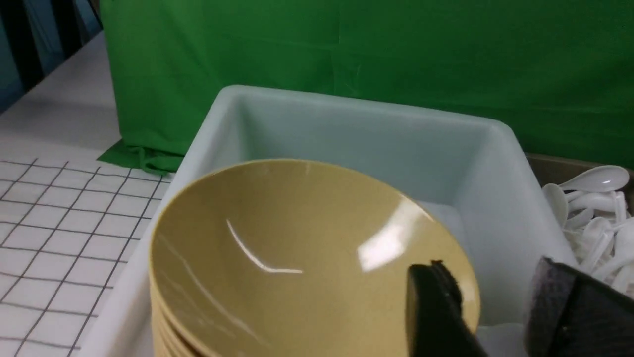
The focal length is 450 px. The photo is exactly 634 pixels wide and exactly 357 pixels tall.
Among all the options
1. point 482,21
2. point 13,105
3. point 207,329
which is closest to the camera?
point 207,329

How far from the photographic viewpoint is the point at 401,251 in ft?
1.14

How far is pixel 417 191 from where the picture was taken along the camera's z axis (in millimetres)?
651

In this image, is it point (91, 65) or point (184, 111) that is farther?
point (91, 65)

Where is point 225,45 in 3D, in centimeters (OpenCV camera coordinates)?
(-12.1, -17.8, 57.9)

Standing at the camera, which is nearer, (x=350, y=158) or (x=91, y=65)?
(x=350, y=158)

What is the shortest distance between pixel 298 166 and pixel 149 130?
370 millimetres

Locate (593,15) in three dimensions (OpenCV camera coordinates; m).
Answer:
(0.320, -0.197, 0.523)

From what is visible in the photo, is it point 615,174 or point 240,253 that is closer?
point 240,253

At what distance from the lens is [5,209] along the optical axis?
0.58m

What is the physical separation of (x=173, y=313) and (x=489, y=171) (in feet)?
1.53

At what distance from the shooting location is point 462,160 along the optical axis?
0.61 meters

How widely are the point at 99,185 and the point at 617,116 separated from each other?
0.72 metres

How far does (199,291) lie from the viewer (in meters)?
0.30

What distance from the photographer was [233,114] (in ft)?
1.86

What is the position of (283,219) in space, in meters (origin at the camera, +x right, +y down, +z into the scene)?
(-0.030, 0.029, 0.374)

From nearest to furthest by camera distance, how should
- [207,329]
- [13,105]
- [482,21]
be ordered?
[207,329]
[482,21]
[13,105]

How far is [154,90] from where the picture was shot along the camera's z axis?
2.047ft

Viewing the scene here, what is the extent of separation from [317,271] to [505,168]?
304 mm

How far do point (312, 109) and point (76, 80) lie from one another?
20.70 inches

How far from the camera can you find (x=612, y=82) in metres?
0.57

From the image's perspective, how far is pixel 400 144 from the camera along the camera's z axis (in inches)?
23.84

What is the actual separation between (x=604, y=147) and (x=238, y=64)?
1.712ft
